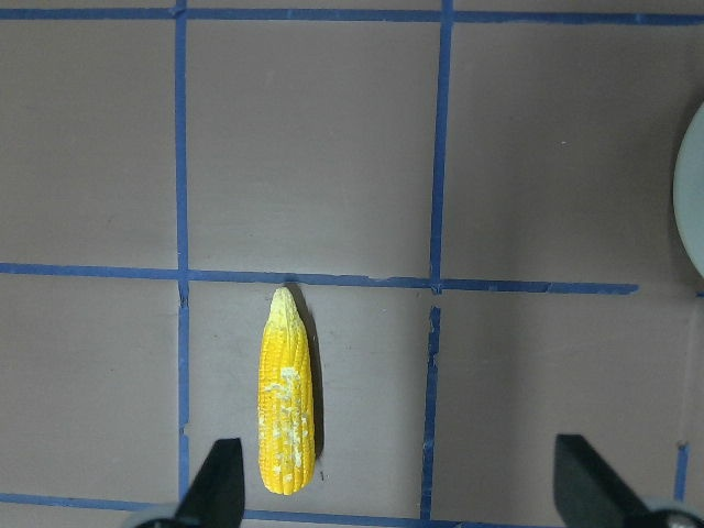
Q1. i need the depth for the surface at (130,399)
A. 0.50 metres
B. 0.80 metres
A1. A.

Q2. i need the depth for the surface at (532,300)
A. 0.95 metres
B. 0.24 metres
C. 0.47 metres
A2. C.

Q3. i need the depth for the surface at (527,388)
A. 0.48 metres
B. 0.30 metres
A3. A.

Q4. i need the depth for the surface at (34,182)
A. 0.24 metres
B. 0.48 metres
C. 0.97 metres
A4. B.

Q5. i need the depth for the surface at (416,142)
A. 0.46 metres
B. 0.83 metres
A5. A.

Q6. i need the depth for the surface at (25,436)
A. 0.11 metres
B. 0.24 metres
C. 1.10 metres
D. 0.51 metres
A6. D.

Q7. Depth reading at the surface at (649,264)?
A. 0.46 metres
B. 0.96 metres
A7. A.

Q8. If I drew a straight line from the surface at (649,264) to the surface at (527,388), how long would it be?
A. 0.16 metres
B. 0.09 metres
C. 0.05 metres
D. 0.03 metres
A8. A.

